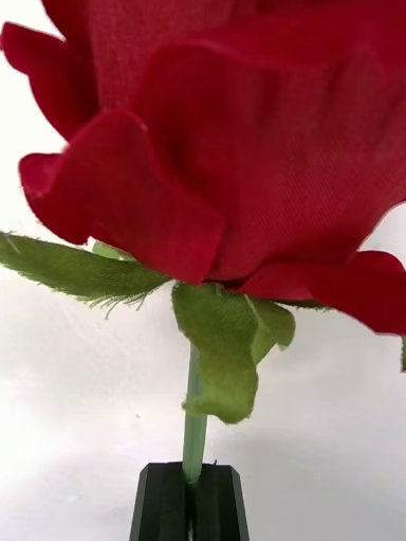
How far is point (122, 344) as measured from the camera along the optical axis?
0.142m

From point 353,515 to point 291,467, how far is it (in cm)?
3.0

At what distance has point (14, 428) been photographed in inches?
5.70

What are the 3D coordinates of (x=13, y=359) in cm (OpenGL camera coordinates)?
(-6.6, -3.1, -14.2)

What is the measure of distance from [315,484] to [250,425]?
0.033 meters

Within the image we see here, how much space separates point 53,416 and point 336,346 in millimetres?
102

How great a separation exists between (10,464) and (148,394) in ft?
0.187

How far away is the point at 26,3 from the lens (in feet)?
0.423

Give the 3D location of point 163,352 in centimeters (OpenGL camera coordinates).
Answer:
(-1.4, -2.8, -14.3)

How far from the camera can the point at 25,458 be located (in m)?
0.146

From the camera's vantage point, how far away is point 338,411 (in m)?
0.147

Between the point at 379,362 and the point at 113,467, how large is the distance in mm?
101

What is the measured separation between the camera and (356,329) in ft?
0.471

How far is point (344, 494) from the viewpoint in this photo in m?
0.150

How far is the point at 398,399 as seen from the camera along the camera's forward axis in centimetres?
14.7

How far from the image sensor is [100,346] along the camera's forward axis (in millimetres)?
142

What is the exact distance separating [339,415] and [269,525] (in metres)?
0.049

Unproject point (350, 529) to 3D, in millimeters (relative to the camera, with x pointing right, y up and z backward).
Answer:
(54, -95, -152)
